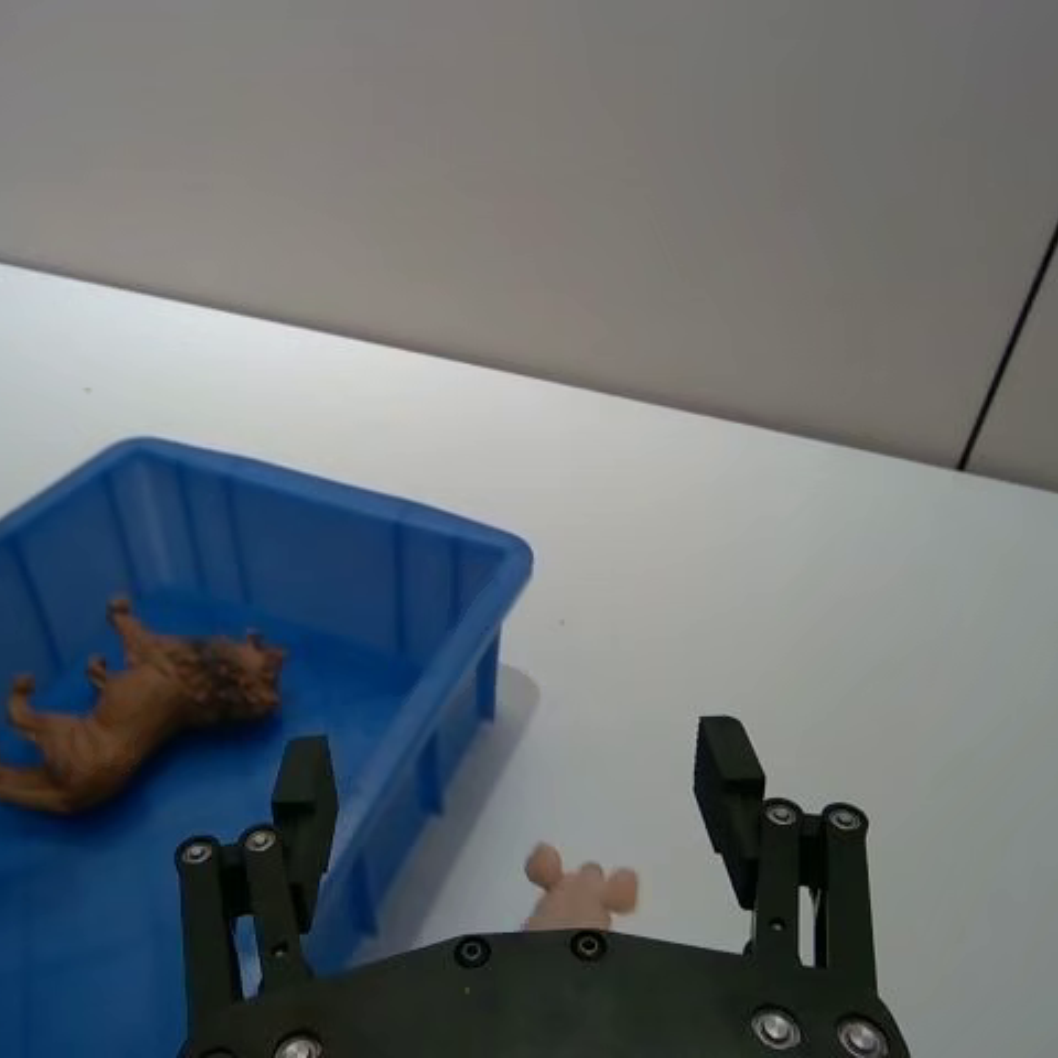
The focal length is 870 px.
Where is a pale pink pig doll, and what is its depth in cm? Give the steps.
Position in the image: (580, 891)
Opposite edges: (536, 886), (638, 886)
Size in the image = 638 − 536 = 102 px
True size ≈ 2.7 cm
Depth = focal length × true size ÷ size in the image = 870 × 2.7 ÷ 102 = 23.0 cm
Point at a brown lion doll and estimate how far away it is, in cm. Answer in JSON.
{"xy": [122, 715], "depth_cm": 28.9}
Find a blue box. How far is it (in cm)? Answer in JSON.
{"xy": [336, 494], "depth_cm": 32.4}
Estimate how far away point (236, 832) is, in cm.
28.6
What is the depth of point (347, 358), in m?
0.573
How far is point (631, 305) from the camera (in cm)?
52.3
